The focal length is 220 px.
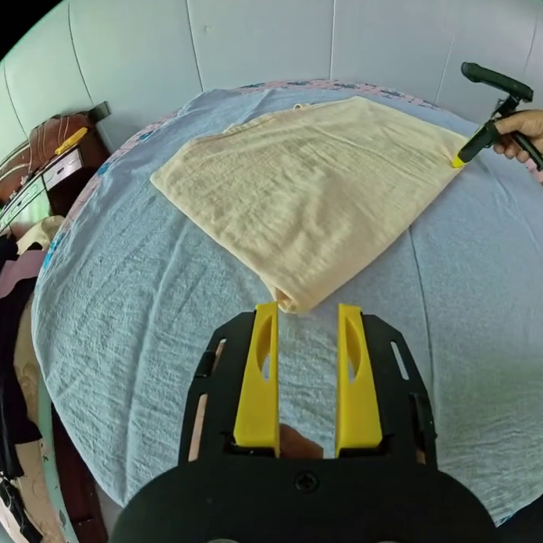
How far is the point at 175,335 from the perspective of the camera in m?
0.200

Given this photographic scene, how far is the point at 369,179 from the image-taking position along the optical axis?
0.928ft

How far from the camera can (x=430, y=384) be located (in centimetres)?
13.9

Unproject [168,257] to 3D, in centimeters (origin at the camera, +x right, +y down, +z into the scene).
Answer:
(-12.4, -1.9, 25.5)

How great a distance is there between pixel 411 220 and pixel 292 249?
0.513 ft

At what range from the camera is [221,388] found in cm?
7.2

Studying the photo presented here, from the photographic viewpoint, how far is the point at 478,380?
128 mm

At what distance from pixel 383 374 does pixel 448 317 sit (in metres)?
0.167

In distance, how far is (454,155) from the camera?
0.325m

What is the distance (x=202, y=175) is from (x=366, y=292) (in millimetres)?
284

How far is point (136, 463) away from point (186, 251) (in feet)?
0.757

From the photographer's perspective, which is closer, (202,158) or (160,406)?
(160,406)

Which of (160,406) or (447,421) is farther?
(160,406)

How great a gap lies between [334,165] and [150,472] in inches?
16.91

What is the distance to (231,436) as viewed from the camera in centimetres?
5.6

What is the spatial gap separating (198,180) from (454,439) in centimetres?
43.3

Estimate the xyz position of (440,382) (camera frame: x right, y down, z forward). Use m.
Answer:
(0.146, 0.093, 0.137)

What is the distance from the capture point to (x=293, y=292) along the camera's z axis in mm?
183

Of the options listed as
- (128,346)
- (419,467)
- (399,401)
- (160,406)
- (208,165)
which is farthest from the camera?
(208,165)

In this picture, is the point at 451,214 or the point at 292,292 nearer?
the point at 292,292

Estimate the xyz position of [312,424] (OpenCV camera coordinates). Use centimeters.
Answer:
(2.9, 11.7, 14.1)

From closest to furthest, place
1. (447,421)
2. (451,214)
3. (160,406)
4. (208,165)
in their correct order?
1. (447,421)
2. (160,406)
3. (451,214)
4. (208,165)

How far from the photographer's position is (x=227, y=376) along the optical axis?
3.02 inches
